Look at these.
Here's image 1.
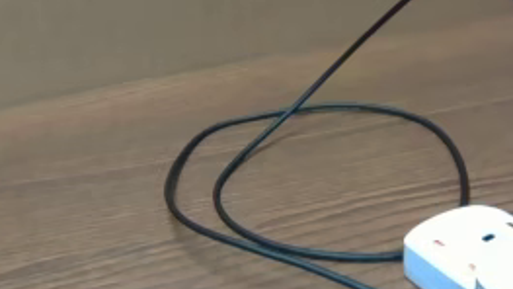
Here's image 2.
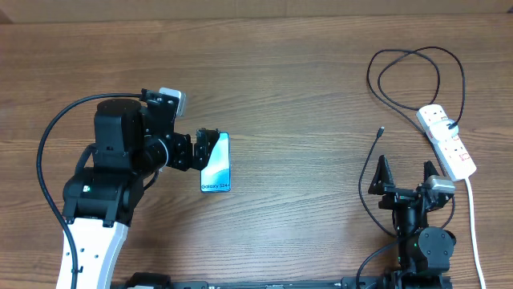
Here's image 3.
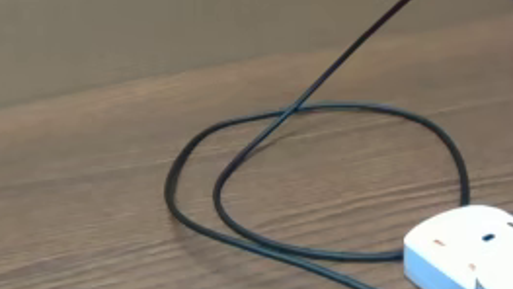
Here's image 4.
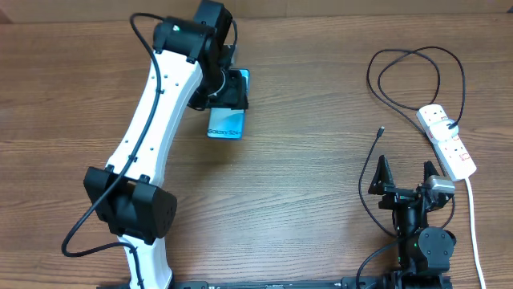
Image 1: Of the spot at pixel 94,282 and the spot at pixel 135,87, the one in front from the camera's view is the spot at pixel 94,282.
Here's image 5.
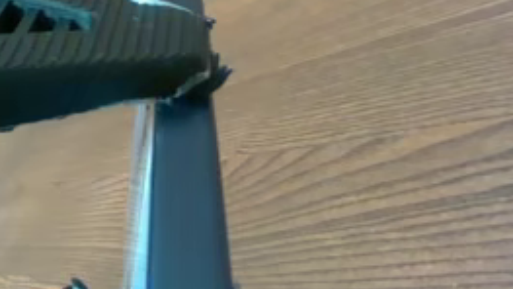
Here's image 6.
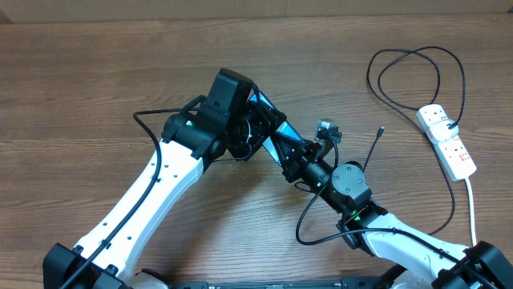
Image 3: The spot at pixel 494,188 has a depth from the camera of 43 cm.
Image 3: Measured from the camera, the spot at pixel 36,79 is 60 cm away.
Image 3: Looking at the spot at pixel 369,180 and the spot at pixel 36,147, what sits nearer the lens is the spot at pixel 369,180.
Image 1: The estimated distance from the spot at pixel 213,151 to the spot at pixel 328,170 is 9 cm.
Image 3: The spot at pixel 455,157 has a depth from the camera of 45 cm.
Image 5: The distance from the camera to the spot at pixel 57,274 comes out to 59 cm.
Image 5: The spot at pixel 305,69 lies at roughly 51 cm from the camera.
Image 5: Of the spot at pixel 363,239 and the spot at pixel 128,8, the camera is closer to the spot at pixel 128,8.
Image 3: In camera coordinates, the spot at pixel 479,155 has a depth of 46 cm.
